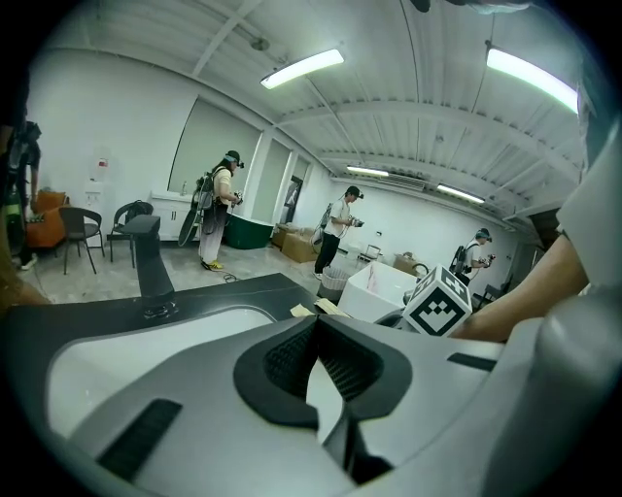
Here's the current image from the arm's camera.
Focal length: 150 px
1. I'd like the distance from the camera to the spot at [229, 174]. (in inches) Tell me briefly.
The distance from the camera to the spot at [229, 174] is 56.9 in.
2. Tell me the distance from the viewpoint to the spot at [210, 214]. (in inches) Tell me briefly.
The camera is separated from the spot at [210, 214] by 60.1 in.
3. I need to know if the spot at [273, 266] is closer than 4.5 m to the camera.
yes
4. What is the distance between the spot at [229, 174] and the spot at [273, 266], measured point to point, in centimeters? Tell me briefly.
From the spot at [229, 174] to the spot at [273, 266] it is 152.3 cm.
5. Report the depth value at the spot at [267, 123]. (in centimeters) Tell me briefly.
The camera sees the spot at [267, 123] at a depth of 265.1 cm.
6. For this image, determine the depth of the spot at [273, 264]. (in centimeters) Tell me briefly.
Seen from the camera, the spot at [273, 264] lies at a depth of 247.7 cm.
